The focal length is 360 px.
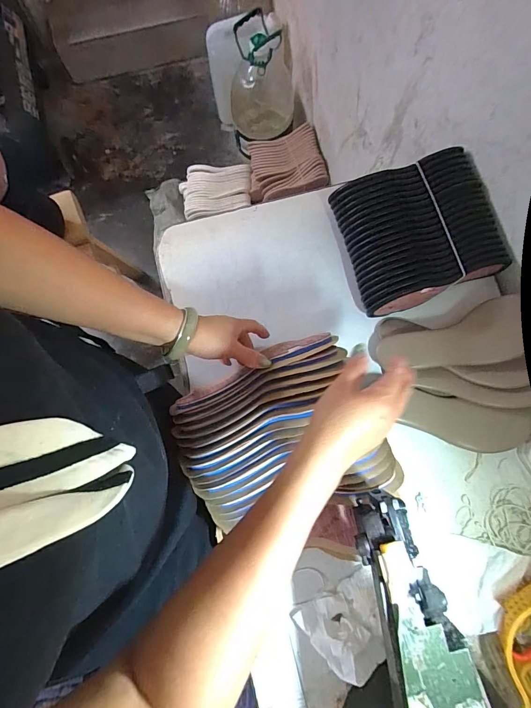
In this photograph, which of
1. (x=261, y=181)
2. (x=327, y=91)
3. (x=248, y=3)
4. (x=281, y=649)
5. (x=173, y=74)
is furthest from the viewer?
(x=173, y=74)

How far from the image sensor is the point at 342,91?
982mm

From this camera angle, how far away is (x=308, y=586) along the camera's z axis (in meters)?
0.513

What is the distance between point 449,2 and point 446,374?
0.559 meters

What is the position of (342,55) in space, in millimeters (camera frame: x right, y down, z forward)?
(197, -763, 925)

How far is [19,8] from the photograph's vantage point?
1413mm

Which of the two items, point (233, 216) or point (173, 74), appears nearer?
point (233, 216)

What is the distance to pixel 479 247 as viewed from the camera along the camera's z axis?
0.541 meters

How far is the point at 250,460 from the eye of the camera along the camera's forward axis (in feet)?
1.580

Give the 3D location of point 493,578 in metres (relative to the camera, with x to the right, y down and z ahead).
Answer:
(0.307, 0.302, 0.488)

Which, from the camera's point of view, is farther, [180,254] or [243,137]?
[243,137]

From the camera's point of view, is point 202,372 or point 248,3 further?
point 248,3

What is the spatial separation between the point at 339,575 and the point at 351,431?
0.307 metres

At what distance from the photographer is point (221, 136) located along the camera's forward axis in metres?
1.503

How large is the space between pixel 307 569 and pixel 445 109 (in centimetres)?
77.1

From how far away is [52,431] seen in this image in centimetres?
17.9

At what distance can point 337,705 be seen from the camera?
48.6 cm

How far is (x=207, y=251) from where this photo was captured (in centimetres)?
60.3

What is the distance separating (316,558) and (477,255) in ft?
1.642

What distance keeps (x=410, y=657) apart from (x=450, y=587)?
0.200 m

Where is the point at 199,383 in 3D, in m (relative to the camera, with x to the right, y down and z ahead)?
(-0.104, 0.046, 0.569)

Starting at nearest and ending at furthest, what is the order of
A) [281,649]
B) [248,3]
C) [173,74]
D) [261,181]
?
[281,649]
[261,181]
[248,3]
[173,74]

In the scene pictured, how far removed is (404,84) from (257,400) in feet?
2.252
